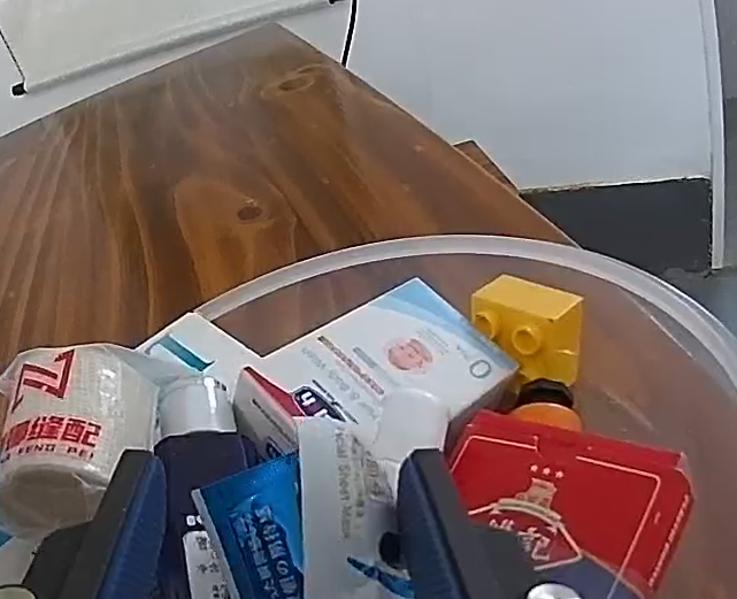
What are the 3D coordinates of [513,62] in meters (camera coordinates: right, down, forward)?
(0.266, -0.418, 1.201)

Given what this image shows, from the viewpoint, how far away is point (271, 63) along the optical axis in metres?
0.67

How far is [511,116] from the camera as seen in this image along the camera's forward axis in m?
1.27

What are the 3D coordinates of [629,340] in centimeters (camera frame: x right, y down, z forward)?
(8.5, 1.3, 22.0)

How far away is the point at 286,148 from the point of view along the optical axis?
476mm

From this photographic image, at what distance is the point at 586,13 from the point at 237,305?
1.08 m

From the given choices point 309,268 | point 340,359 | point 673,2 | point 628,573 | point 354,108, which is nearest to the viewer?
point 628,573

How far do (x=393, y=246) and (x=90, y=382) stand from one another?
14.0cm

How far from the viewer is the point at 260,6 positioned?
122.1cm

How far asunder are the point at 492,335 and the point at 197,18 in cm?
122.5

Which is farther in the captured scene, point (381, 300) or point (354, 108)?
point (354, 108)

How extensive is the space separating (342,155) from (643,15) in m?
0.92

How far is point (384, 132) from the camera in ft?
1.49

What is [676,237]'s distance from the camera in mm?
1361

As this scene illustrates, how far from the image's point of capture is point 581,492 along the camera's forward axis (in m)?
0.15

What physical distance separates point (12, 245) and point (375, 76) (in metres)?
0.92

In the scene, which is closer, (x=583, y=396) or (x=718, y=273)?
(x=583, y=396)

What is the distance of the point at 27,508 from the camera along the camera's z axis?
0.14m

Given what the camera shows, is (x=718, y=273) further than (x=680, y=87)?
Yes

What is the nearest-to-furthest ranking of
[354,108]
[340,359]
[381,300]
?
[340,359] < [381,300] < [354,108]

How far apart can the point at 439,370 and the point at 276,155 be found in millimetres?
297

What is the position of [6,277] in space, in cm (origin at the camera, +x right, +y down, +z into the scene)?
(-24.3, -1.4, 43.4)

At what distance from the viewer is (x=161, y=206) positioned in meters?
0.46
